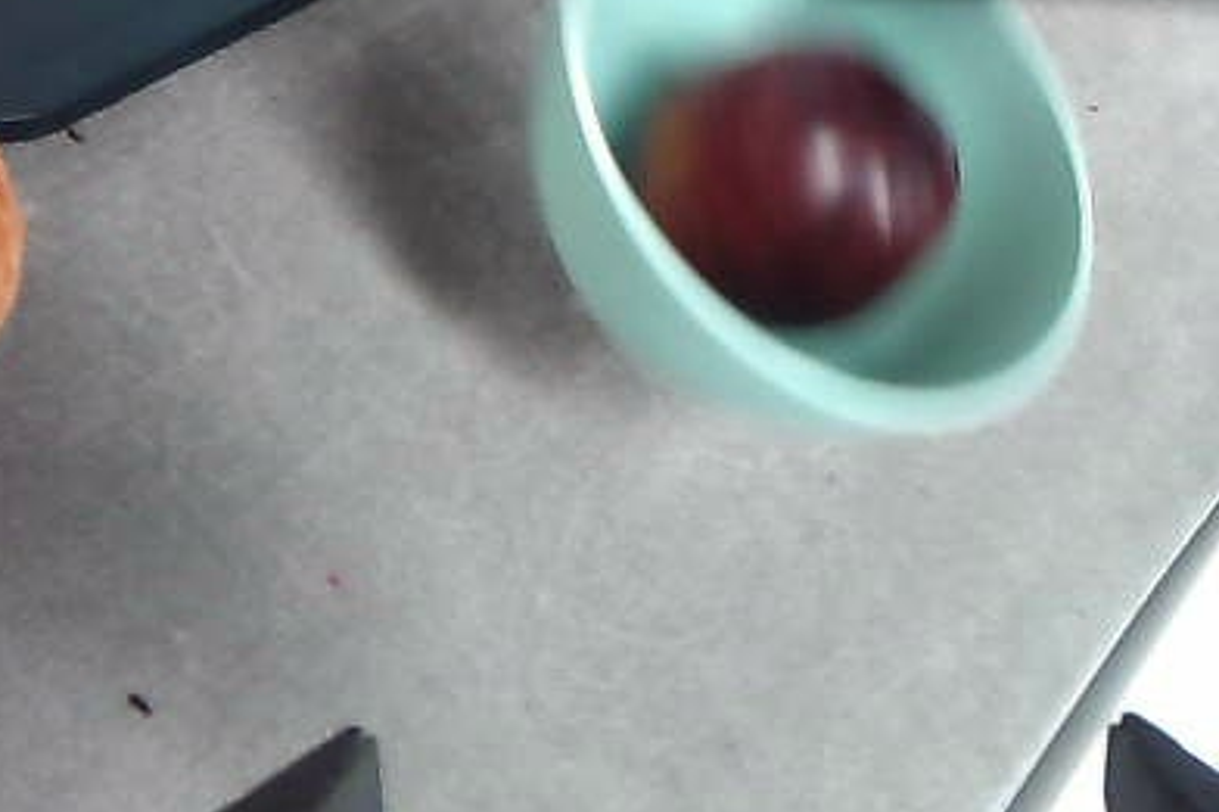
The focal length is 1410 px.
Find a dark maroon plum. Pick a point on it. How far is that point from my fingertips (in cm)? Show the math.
Where the fingertips would meet: pixel (759, 761), depth ≈ 12.3 cm
Dark maroon plum: pixel (797, 172), depth ≈ 28.5 cm
Ahead = object depth - fingertip depth = 28.5 - 12.3 = 16.2 cm
Right of the fingertips ≈ 0.9 cm
Down from the fingertips ≈ -8.0 cm
Distance = sqrt(ahead^2 + right^2 + down^2) = sqrt(16.2^2 + 0.9^2 + (-8.0)^2) = 18.1 cm
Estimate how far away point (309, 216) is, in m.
0.319
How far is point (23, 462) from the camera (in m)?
0.276
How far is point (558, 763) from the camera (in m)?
0.301
